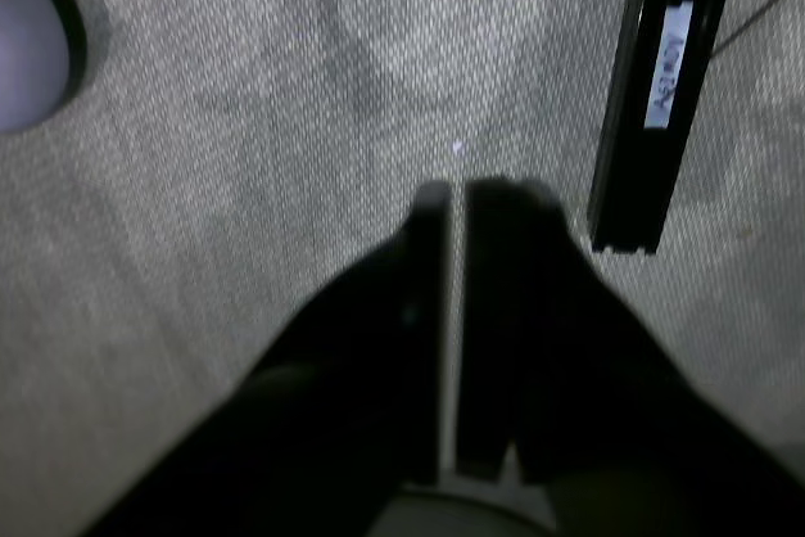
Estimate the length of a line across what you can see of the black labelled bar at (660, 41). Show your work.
True span ≈ 7.7 cm
Opposite edges: (620, 33), (710, 51)
Span in pixels = √((710 − 620)² + (51 − 33)²) = 92 px
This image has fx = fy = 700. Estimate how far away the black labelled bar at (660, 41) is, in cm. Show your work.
Distance from the camera = focal length × true span / span in pixels = 700 × 7.7 / 92 = 58.6 cm
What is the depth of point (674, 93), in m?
0.609
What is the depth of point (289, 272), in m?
0.785
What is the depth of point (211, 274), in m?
0.790
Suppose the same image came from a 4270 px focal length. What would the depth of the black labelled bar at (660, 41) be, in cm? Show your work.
Distance from the camera = focal length × true span / span in pixels = 4270 × 7.7 / 92 = 357.4 cm
